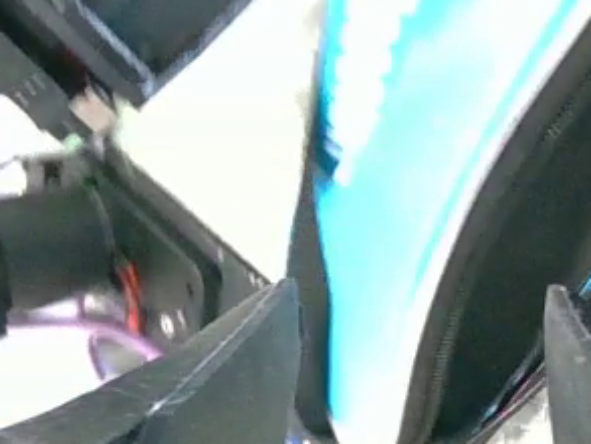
i need the depth for point (200, 237)
Roughly is fine. Answer: Roughly 39 centimeters from the viewpoint.
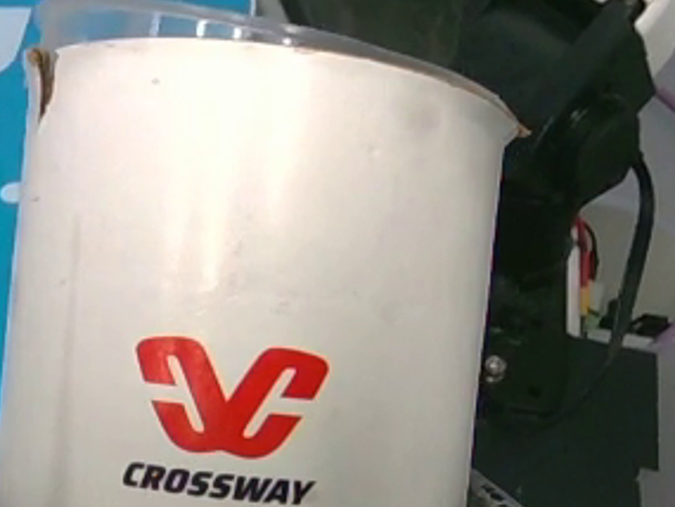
i need the depth for point (557, 467)
Roughly is fine. Answer: Roughly 40 centimeters from the viewpoint.
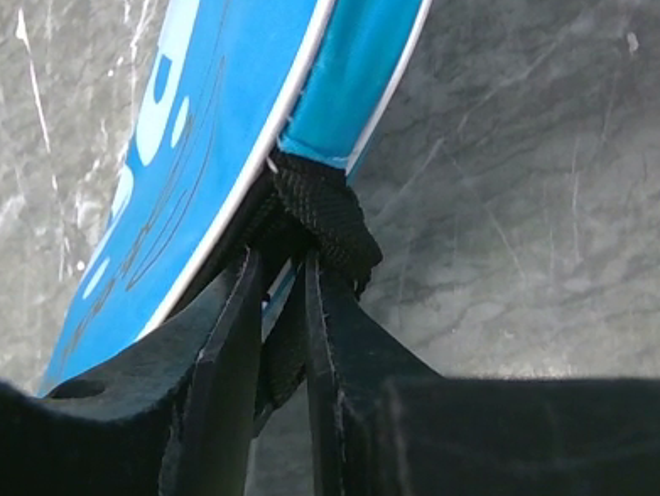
i need the depth for point (328, 208)
Roughly is fine. Answer: Roughly 14 centimeters from the viewpoint.
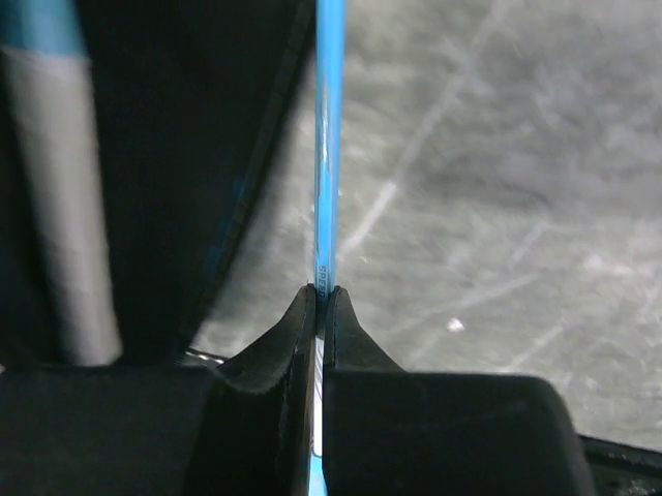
i need the depth for point (190, 71)
Roughly is fine. Answer: Roughly 19 centimeters from the viewpoint.
